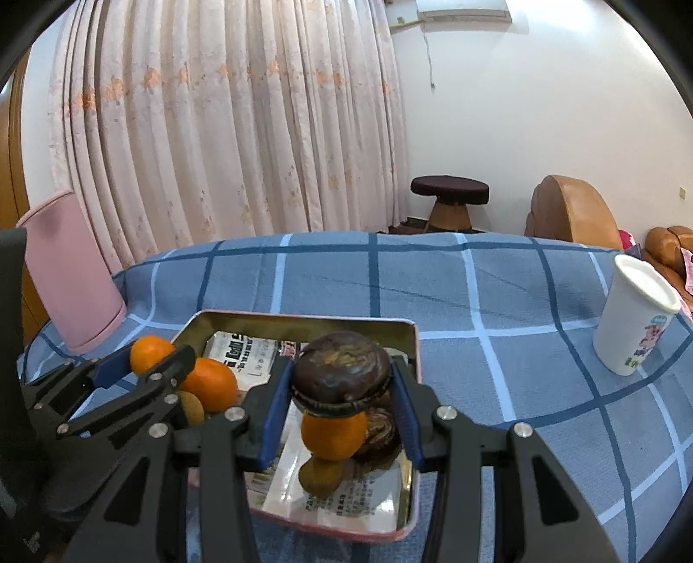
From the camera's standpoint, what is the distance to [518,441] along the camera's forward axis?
0.06m

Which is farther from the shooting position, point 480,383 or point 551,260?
point 551,260

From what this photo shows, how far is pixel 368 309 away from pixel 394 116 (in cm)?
221.9

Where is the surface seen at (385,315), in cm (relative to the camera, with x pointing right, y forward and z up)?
(4.7, 26.1, -1.9)

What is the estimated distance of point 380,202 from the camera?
2078mm

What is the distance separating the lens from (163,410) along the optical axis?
0.08 metres

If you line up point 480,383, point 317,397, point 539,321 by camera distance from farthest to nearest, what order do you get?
point 539,321, point 480,383, point 317,397

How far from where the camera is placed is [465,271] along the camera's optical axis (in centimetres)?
25.9

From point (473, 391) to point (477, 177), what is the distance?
2379 mm

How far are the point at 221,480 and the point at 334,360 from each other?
64 millimetres

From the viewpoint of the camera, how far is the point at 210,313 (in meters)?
0.23

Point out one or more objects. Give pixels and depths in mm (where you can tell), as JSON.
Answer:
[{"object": "white printed cup", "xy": [635, 318]}, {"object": "dark brown wrinkled fruit", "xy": [340, 368], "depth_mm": 99}, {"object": "metal tray", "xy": [303, 318], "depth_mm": 209}]

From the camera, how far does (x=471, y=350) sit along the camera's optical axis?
21.4cm

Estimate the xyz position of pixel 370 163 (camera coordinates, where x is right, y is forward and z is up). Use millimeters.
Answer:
(241, 1831, 1008)

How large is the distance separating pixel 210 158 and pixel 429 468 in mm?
1245

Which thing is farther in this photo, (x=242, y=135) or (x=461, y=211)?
(x=461, y=211)

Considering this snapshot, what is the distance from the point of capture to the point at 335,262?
288 mm

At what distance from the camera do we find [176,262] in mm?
328
